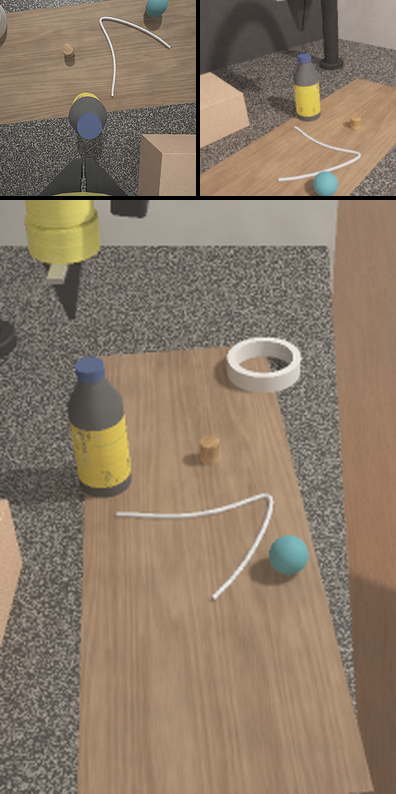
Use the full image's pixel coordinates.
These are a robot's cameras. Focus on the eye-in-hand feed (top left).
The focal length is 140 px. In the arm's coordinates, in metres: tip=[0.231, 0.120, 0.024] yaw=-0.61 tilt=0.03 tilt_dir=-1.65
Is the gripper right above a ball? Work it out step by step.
Ball: pixel (156, 7)
Where the gripper would land: (83, 135)
Gap right in the image ≈ 0.139 m
Gap up in the image ≈ 0.204 m
Image right, in the arm's axes = (cos(yaw), sin(yaw)) = (cos(-0.61), sin(-0.61)) = (0.820, -0.573)
Image up, in the arm's axes = (-sin(yaw), cos(yaw)) = (0.573, 0.820)
Move = gap right × image right + gap up × image up = 0.139 × (0.820, -0.573) + 0.204 × (0.573, 0.820) = (0.231, 0.088) m
Goal = tip + move = (0.231, 0.120) + (0.231, 0.088) = (0.462, 0.208) m
Distance to move = √(0.231² + 0.088²) = 0.247 m
Lined up (within 0.02 m)? 0.247 ≥ 0.02, so no
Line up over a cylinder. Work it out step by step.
Cylinder: pixel (68, 50)
Where the gripper would land: (83, 135)
Gap right in the image ≈ -0.031 m
Gap up in the image ≈ 0.127 m
Image right, in the arm's axes = (cos(yaw), sin(yaw)) = (cos(-0.61), sin(-0.61)) = (0.820, -0.573)
Image up, in the arm's axes = (-sin(yaw), cos(yaw)) = (0.573, 0.820)
Move = gap right × image right + gap up × image up = -0.031 × (0.820, -0.573) + 0.127 × (0.573, 0.820) = (0.047, 0.122) m
Goal = tip + move = (0.231, 0.120) + (0.047, 0.122) = (0.278, 0.242) m
Distance to move = √(0.047² + 0.122²) = 0.131 m
Lined up before the move (within 0.02 m)? 0.131 ≥ 0.02, so no
